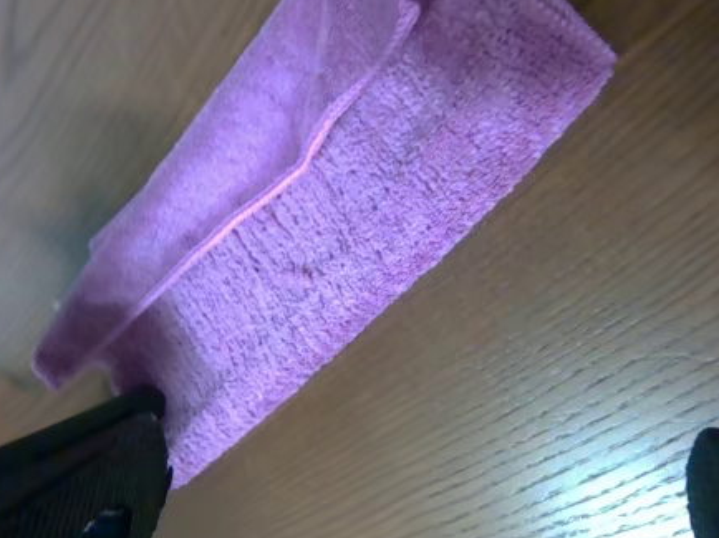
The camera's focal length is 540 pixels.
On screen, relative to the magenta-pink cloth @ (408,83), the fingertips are lower.
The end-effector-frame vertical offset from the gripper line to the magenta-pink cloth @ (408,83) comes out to 5.2cm up.
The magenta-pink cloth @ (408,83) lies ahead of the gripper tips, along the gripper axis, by 12.5cm.
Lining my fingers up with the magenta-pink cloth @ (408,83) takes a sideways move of 0.6cm to the left.
